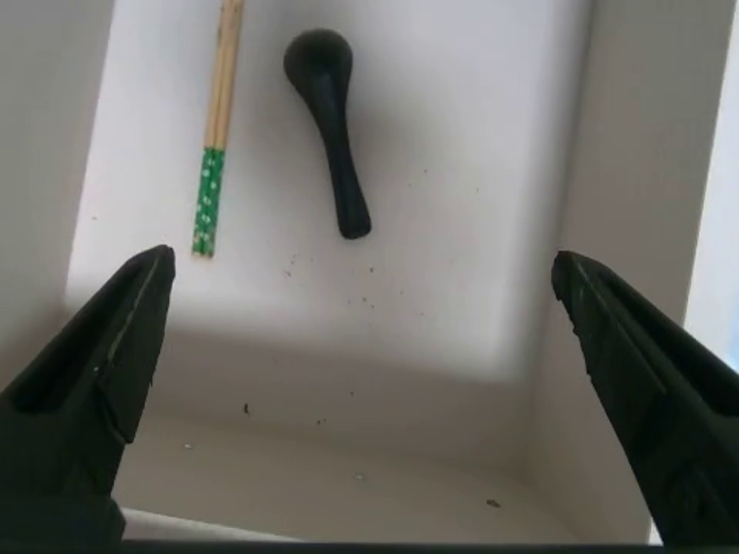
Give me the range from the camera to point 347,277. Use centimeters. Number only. 34.0
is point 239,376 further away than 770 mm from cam no
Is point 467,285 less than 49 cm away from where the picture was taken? yes
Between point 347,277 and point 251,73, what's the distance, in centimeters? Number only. 15.6
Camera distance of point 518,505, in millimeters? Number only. 279
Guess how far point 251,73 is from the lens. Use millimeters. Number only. 342
